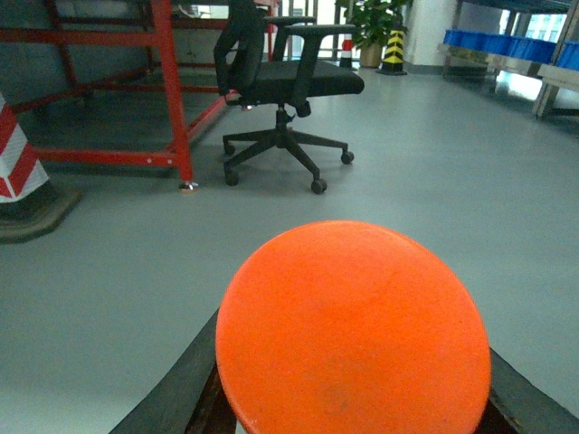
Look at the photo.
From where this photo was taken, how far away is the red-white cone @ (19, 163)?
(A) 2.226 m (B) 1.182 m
B
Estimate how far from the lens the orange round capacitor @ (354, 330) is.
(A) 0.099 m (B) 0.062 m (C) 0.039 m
B
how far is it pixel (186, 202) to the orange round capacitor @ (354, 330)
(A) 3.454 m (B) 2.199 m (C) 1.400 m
C
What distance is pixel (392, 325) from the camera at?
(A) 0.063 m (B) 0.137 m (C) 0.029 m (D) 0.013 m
A
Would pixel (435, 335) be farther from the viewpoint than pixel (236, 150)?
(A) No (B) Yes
A
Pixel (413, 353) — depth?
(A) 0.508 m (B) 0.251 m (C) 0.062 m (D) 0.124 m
C
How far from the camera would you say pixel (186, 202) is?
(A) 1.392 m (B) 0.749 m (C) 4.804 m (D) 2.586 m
A
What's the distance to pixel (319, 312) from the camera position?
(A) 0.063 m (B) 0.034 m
A
